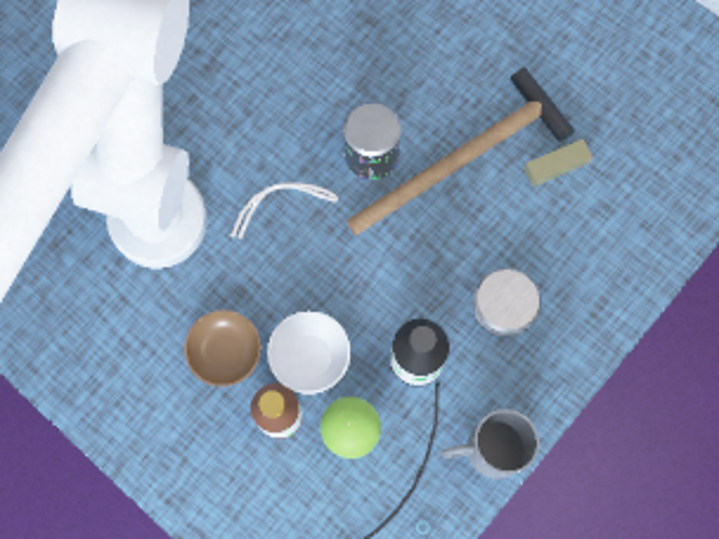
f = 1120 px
Q1. Along the viewing direction, how far away is the hammer at pixel [471, 150] (m)? Tell me briefly.
A1. About 1.51m.

Q2. Compute the depth of the can at pixel [372, 140] in camera coordinates. (Unit: m) Tell me briefly.
A2. It's about 1.43m away.

Q3. What is the distance between the camera and the bottle at pixel [277, 410] (m)? Tell me briefly.
A3. It's roughly 1.33m from the lens.

Q4. The spot at [121, 497] or the spot at [171, 206]: which one is nearer the camera? Tell me briefly.
A4. Should be the spot at [171, 206].

Q5. Quick one: depth of the spot at [337, 440] (m)? Tell me briefly.
A5. It's 1.39m away.

Q6. i need the depth for the spot at [327, 414]
(Unit: m) Tell me briefly.
A6. Looks like 1.40m.

Q7. Say the depth of the spot at [235, 355]. (Unit: m) Tell me briefly.
A7. Somewhere near 1.47m.

Q8. If I'm looking through this camera, how far away is the spot at [377, 164] (m)? Tell me briefly.
A8. Roughly 1.46m.

